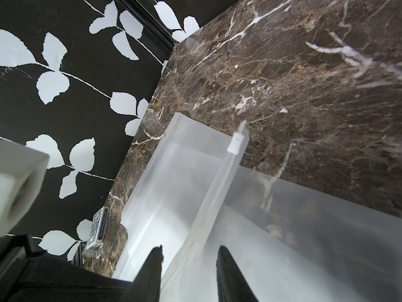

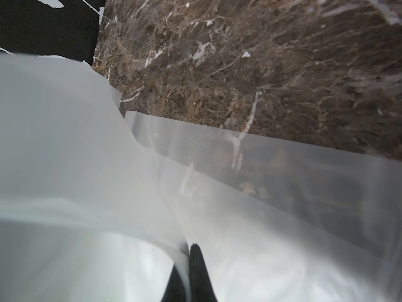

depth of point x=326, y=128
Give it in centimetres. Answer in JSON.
{"result_cm": 12.8}
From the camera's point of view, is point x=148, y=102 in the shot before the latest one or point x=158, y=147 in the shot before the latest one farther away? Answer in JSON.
{"result": "point x=148, y=102 in the shot before the latest one"}
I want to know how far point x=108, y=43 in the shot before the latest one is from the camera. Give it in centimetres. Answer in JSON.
{"result_cm": 50.5}
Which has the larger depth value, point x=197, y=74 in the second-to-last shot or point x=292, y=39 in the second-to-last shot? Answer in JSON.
{"result": "point x=197, y=74 in the second-to-last shot"}
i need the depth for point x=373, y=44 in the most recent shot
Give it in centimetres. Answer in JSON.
{"result_cm": 12.1}
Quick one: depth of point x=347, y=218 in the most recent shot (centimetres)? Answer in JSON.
{"result_cm": 11.4}
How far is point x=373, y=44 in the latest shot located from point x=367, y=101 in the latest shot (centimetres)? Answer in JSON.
{"result_cm": 3.5}
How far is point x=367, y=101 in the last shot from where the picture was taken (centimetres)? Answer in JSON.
{"result_cm": 11.8}
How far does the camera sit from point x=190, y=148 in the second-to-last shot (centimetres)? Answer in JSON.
{"result_cm": 29.6}
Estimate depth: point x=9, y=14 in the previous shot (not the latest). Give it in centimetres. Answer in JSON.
{"result_cm": 37.3}
